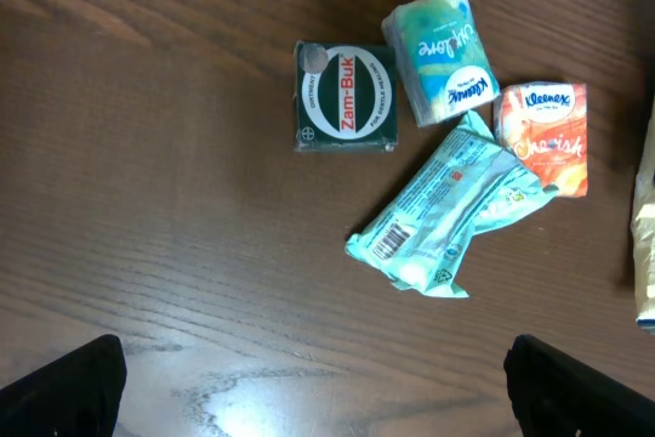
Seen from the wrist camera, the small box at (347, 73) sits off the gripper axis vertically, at five centimetres up.
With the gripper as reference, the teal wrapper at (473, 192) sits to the right.
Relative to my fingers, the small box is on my right.
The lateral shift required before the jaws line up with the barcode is five centimetres to the right.
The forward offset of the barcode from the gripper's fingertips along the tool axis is fourteen centimetres.
